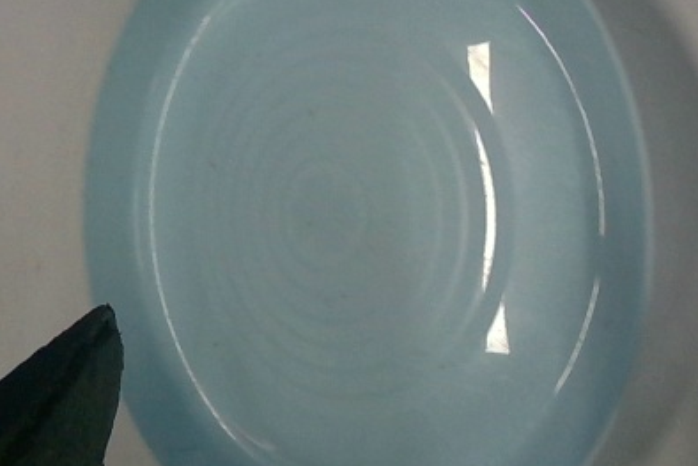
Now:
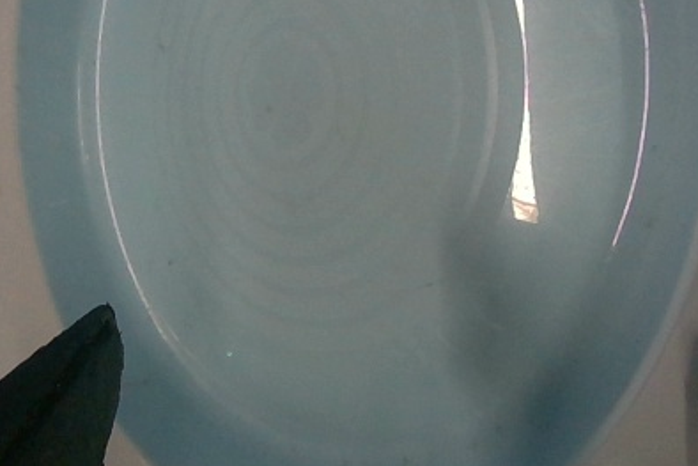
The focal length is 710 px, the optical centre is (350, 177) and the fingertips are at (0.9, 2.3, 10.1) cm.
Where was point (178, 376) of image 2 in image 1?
[222, 440]
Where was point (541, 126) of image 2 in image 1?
[526, 252]
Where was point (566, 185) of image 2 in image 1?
[545, 293]
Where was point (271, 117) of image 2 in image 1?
[311, 230]
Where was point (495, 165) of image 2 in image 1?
[493, 280]
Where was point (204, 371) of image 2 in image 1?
[246, 436]
